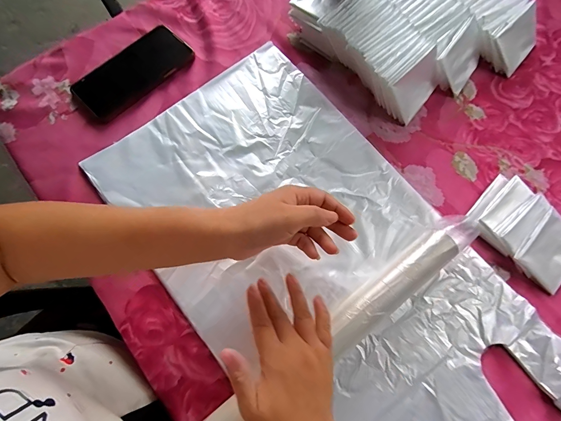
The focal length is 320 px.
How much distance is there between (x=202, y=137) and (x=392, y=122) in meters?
0.25

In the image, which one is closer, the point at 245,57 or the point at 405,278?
the point at 405,278

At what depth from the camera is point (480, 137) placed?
444mm

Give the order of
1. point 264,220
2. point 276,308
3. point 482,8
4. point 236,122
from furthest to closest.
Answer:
point 482,8
point 236,122
point 276,308
point 264,220

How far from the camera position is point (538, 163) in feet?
1.45

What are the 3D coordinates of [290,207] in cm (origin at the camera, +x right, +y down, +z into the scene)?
(0.7, -0.2, 26.9)

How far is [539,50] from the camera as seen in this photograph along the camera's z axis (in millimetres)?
487

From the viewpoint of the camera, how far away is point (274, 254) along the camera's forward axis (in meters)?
0.37

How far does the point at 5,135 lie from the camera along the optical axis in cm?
38.5

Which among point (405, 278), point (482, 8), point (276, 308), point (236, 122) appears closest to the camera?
point (276, 308)

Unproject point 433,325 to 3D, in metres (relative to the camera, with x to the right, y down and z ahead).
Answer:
(0.169, 0.128, 0.368)

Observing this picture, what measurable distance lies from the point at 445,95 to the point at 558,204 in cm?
19.7

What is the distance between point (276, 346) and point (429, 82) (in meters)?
0.39

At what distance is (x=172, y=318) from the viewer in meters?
0.34

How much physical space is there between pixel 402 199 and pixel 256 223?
220 mm

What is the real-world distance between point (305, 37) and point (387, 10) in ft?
0.36

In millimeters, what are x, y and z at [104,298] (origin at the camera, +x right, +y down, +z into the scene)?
(-204, 102, 353)

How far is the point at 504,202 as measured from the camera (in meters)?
0.40

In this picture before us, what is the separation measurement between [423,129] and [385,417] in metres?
0.35

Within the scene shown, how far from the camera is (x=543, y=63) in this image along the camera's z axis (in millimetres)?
483

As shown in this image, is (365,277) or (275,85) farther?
(275,85)

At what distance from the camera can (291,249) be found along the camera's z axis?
0.37 meters

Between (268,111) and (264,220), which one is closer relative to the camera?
(264,220)
